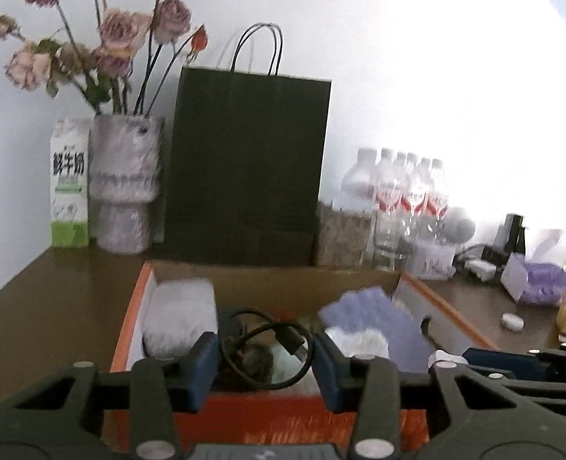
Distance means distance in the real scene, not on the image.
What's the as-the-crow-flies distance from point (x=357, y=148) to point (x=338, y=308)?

458 millimetres.

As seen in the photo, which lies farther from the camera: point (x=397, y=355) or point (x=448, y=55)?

Point (x=448, y=55).

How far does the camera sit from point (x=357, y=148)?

749 millimetres.

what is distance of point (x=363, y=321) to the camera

366 millimetres.

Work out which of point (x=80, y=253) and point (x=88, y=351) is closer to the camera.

Point (x=88, y=351).

